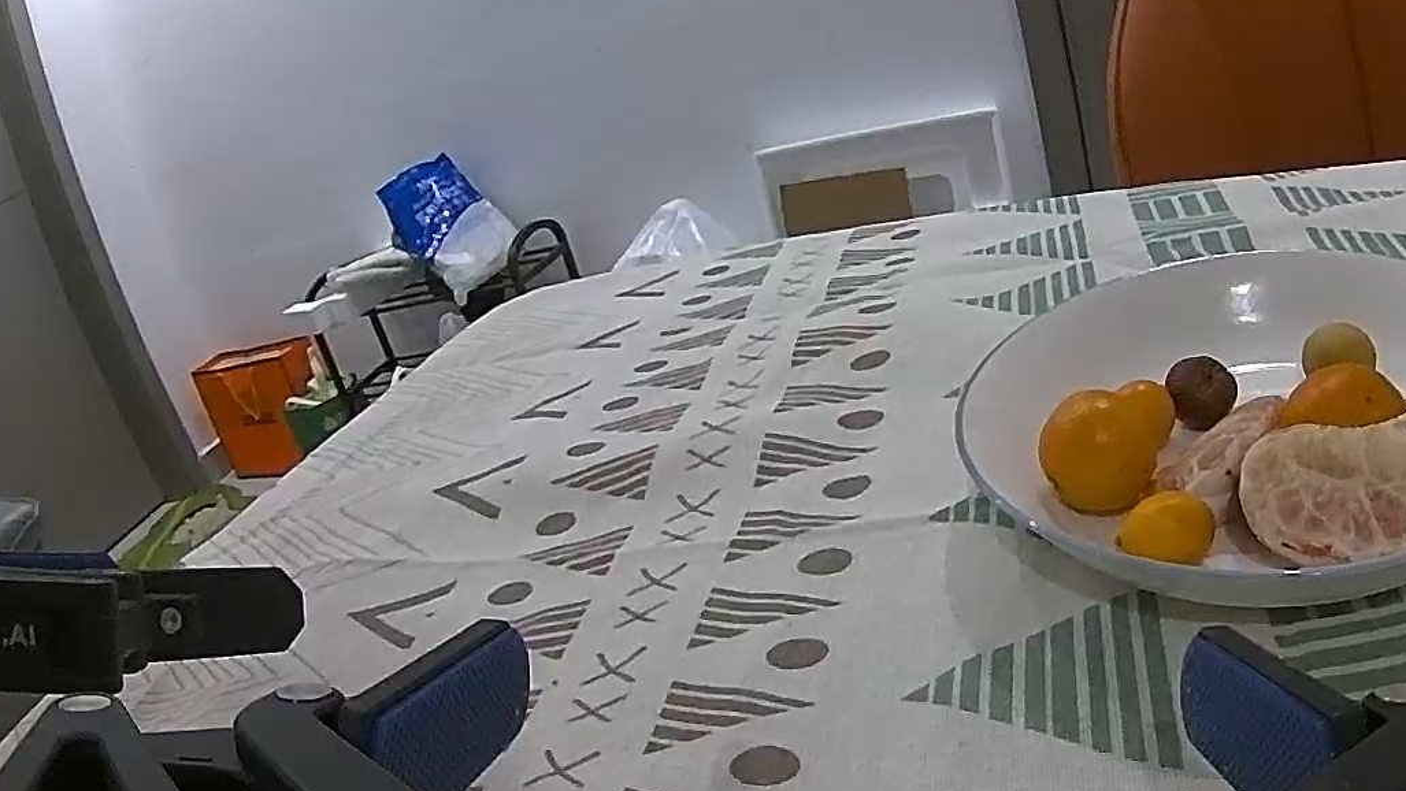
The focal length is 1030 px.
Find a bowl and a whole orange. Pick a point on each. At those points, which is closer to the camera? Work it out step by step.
Bowl: pixel (1236, 314), depth ≈ 38.2 cm
Whole orange: pixel (1102, 442), depth ≈ 30.6 cm
Comparison: 30.6 < 38.2
Answer: whole orange
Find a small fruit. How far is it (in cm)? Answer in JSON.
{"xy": [1167, 531], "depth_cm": 27.5}
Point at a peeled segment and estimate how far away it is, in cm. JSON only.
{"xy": [1369, 470], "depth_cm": 25.8}
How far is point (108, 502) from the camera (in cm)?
228.8
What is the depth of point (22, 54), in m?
1.891
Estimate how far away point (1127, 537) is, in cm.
27.9
